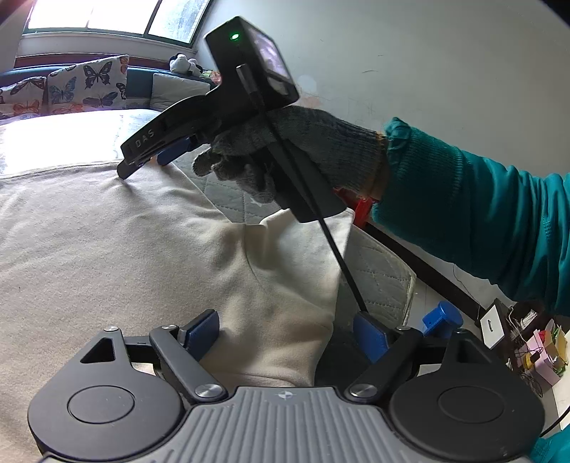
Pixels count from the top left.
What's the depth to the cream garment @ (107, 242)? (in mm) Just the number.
167
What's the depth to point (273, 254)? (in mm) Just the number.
249
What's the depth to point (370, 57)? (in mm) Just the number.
1605
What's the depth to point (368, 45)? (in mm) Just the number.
1574
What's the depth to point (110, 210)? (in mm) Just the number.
194
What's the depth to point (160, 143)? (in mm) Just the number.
190
